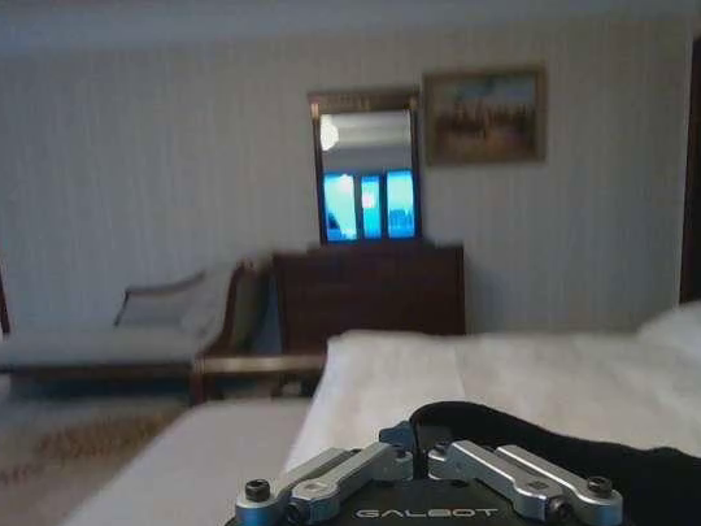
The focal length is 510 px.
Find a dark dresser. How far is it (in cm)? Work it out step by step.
Pixel: (395, 286)
Edge pixels: (277, 303), (463, 283)
Span in the image = √((463 − 277)² + (303 − 283)²) = 187 px
True span ≈ 113.2 cm
Depth = focal length × true span / span in the image = 510 × 113.2 / 187 = 308.7 cm
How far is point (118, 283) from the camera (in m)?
3.59
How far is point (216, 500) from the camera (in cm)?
102.2
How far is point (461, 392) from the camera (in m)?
1.06
